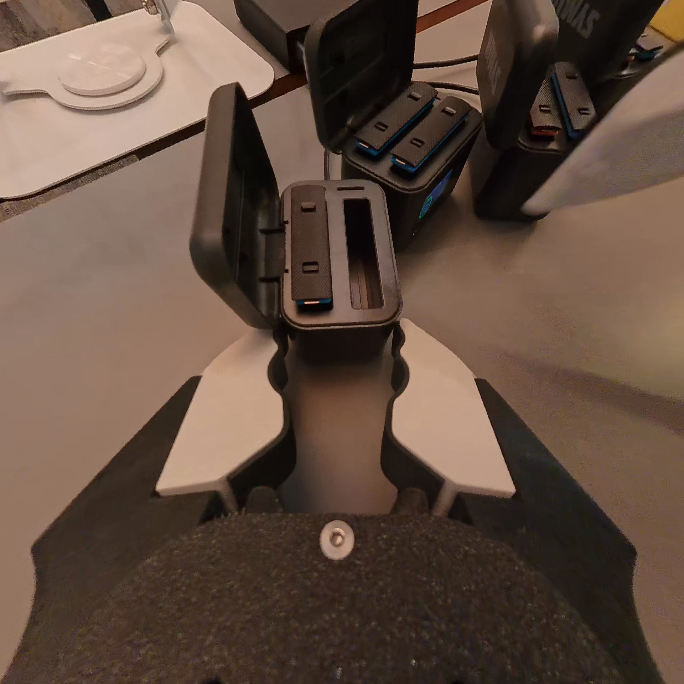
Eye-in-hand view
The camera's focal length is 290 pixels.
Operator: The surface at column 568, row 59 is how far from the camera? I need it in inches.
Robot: 6.7in
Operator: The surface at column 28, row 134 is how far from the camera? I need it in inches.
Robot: 8.0in
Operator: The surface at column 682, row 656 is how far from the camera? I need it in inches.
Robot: 4.4in
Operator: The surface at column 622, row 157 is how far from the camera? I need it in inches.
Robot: 2.0in
